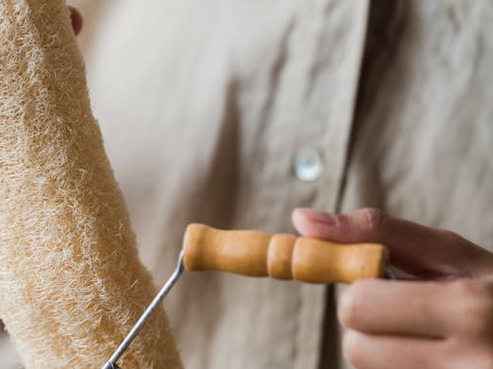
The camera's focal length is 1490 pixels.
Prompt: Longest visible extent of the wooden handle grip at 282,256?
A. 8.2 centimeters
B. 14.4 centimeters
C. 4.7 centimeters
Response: A.

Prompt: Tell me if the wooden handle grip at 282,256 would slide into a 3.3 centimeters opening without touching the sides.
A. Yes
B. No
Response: A.

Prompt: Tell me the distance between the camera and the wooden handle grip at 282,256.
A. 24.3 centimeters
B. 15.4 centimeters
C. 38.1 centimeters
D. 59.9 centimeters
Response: D.

